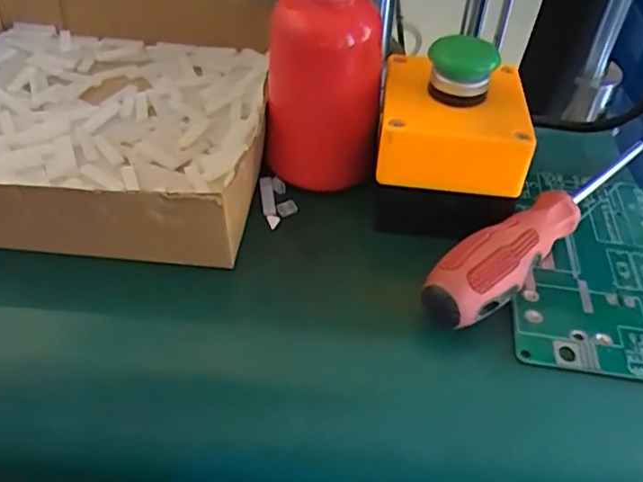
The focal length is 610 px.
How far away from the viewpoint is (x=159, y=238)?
28.4 centimetres

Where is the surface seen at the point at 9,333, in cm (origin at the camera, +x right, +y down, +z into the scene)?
(-14.3, 4.2, 28.2)

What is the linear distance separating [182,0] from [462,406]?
14.25 inches

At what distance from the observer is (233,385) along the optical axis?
274 mm

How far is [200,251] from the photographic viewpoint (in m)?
0.29

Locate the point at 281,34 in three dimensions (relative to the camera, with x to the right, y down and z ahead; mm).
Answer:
(-19, -101, 298)

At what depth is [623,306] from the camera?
287 mm

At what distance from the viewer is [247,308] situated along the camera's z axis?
0.29 metres

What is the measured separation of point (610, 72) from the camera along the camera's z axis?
552 millimetres

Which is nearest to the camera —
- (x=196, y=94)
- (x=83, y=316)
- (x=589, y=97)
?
(x=83, y=316)

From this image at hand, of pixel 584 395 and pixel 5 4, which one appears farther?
pixel 5 4

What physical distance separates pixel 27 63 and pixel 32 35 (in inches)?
1.52

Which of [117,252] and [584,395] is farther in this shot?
[117,252]

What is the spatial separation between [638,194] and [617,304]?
3.87 inches

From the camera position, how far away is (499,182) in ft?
0.95

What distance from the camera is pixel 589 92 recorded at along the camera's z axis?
0.56 m

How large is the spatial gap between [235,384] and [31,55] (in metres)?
0.30

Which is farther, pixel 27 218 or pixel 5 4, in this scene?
pixel 5 4

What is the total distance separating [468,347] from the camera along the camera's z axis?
0.27m

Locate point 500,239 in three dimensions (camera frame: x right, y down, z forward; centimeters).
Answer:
(8.0, -0.1, 27.1)

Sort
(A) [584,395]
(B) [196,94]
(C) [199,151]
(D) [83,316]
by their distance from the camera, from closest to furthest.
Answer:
(A) [584,395]
(D) [83,316]
(C) [199,151]
(B) [196,94]

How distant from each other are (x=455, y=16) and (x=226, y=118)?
95.4 cm

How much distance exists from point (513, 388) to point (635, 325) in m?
0.07
